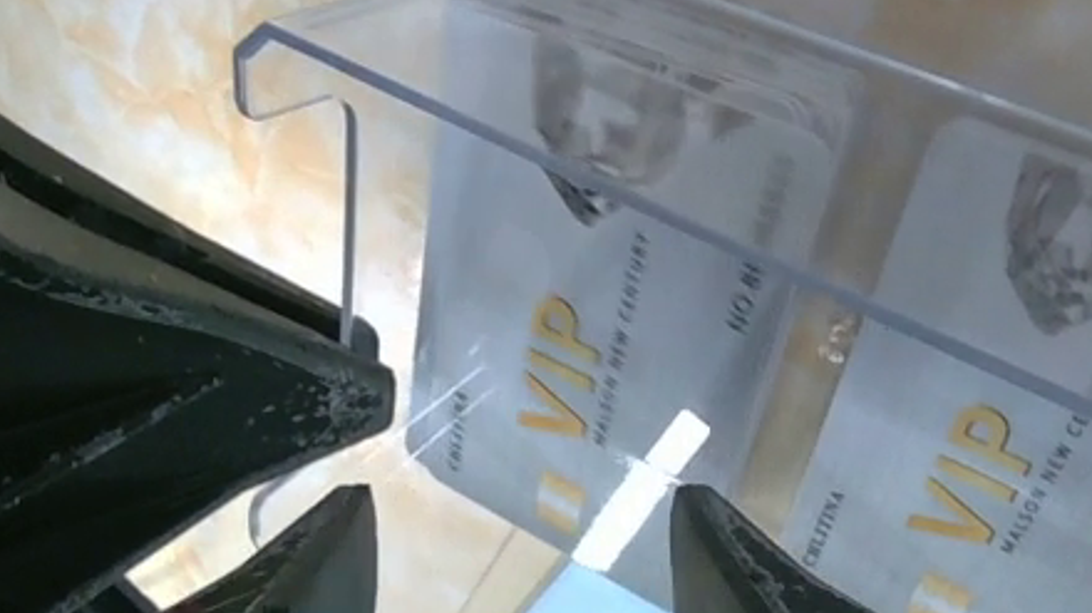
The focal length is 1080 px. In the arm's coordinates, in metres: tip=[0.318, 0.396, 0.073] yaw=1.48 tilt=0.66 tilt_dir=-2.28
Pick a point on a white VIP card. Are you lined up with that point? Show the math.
White VIP card: at (1001, 522)
Where the gripper would land if lowered vertically: (616, 417)
Error right in the image: about 0.056 m
Error up in the image: about -0.010 m
Image right, in the arm's axes = (cos(yaw), sin(yaw)) = (cos(1.48), sin(1.48)) = (0.091, 0.996)
Image up, in the arm's axes = (-sin(yaw), cos(yaw)) = (-0.996, 0.091)
Move = error right * image right + error up * image up = 0.056 * (0.091, 0.996) + (-0.010) * (-0.996, 0.091) = (0.015, 0.055) m
Goal = tip + move = (0.318, 0.396) + (0.015, 0.055) = (0.333, 0.451) m
Length of the move = sqrt(0.015^2 + 0.055^2) = 0.057 m
Lined up (within 0.02 m)? 0.057 >= 0.02, so no
